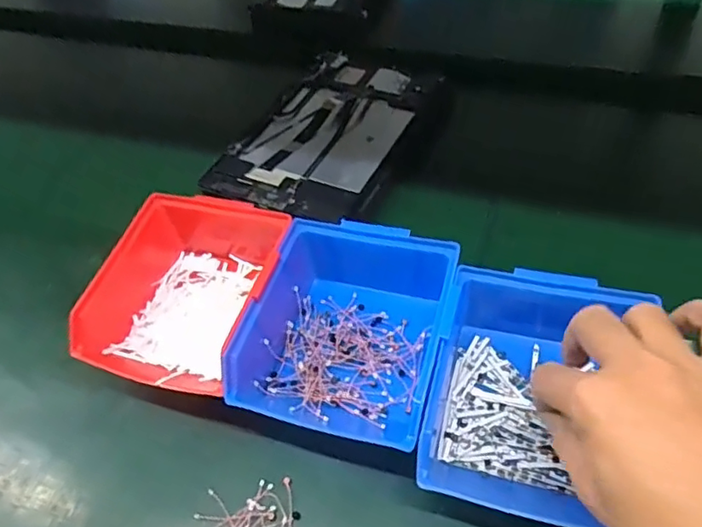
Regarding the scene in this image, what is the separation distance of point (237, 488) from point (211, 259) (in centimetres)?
18.8

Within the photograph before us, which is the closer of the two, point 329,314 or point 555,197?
point 329,314

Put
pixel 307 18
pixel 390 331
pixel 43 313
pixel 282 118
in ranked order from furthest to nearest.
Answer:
pixel 307 18, pixel 282 118, pixel 43 313, pixel 390 331

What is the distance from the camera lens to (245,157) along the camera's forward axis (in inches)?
20.84

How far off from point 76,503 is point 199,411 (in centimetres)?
9.2

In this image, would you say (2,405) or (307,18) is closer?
(2,405)

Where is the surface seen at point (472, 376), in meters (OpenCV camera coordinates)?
(0.081, 0.075, 0.377)

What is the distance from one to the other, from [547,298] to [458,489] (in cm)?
14.2

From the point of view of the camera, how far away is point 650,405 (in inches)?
9.16

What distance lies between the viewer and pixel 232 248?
18.55 inches

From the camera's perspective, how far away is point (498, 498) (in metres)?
0.329

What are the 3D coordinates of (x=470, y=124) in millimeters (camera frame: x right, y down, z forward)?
(250, -290, 1183)

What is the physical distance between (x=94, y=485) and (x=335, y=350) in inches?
7.05

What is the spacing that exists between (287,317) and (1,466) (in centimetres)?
21.4

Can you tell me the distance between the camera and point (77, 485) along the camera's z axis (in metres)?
0.366

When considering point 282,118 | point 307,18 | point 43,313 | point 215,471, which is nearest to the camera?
point 215,471

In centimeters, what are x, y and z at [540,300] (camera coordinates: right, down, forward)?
(13.2, 2.6, 39.3)

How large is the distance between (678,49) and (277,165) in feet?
2.246

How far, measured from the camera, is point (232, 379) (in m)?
0.348

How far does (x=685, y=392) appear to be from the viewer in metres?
0.236

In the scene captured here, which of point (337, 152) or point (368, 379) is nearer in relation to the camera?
point (368, 379)

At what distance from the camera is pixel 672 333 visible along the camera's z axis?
272 mm

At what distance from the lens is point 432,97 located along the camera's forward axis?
0.576 m
